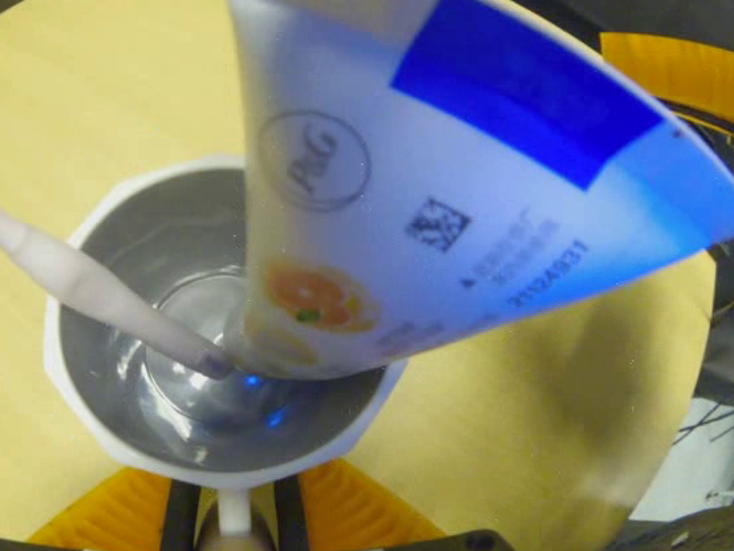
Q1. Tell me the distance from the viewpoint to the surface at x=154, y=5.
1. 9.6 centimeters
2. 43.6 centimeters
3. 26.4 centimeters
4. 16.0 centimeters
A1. 3

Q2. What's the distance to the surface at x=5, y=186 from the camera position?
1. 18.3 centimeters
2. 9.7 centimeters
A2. 1

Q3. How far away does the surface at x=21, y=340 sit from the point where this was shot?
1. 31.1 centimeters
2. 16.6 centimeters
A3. 2

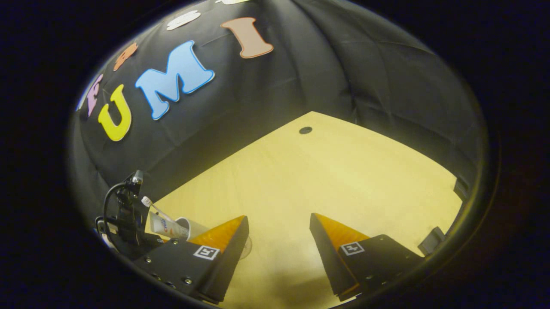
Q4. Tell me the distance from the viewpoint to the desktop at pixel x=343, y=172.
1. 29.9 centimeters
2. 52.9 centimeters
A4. 1

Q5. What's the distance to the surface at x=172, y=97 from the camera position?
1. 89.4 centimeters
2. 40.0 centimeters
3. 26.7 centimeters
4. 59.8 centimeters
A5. 2

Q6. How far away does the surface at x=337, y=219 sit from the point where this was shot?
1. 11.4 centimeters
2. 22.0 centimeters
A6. 2

